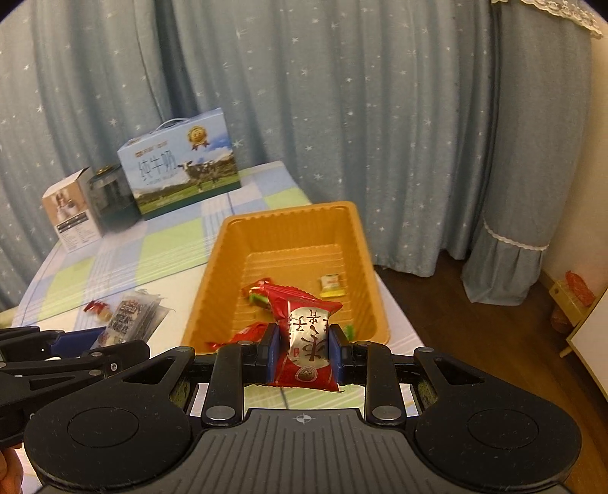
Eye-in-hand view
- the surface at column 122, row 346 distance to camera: 15 cm
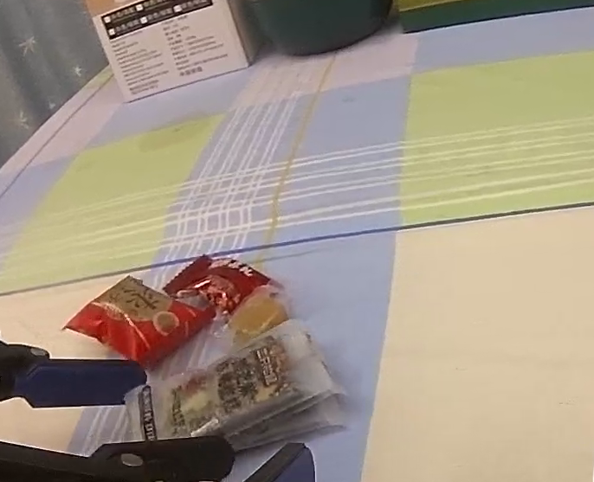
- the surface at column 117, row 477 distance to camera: 17 cm
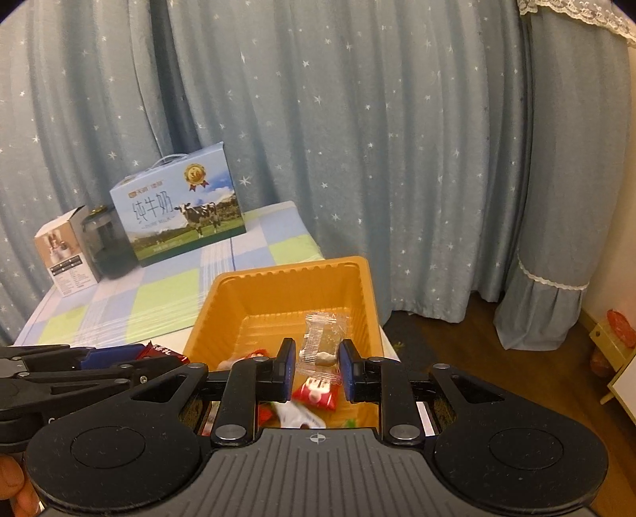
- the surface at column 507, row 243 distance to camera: 111 cm
